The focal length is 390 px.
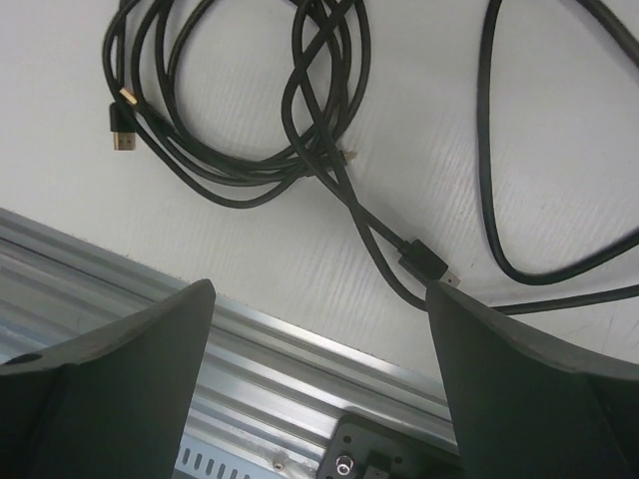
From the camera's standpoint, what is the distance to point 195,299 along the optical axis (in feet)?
0.421

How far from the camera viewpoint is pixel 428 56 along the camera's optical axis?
0.229 m

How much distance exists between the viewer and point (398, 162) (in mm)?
245

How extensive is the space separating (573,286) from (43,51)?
15.34 inches

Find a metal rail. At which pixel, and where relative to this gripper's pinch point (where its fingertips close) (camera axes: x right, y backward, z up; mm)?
(244, 362), offset (-57, -148, -73)

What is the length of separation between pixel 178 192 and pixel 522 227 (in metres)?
0.231

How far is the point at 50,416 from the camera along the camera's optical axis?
2.40 inches

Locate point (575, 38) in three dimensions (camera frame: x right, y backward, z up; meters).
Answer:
(0.142, -0.215, 0.115)

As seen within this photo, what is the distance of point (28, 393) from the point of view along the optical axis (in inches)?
2.22

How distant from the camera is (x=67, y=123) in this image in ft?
0.914

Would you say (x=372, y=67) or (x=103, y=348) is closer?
(x=103, y=348)

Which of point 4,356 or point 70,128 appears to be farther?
point 4,356

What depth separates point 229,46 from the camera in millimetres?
248

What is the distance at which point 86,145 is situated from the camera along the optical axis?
0.918ft

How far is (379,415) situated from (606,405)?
0.256 m

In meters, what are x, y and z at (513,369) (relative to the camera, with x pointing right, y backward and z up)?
(0.041, -0.081, -0.026)

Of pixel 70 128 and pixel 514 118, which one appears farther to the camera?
pixel 70 128

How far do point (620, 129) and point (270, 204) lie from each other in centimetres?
21.4
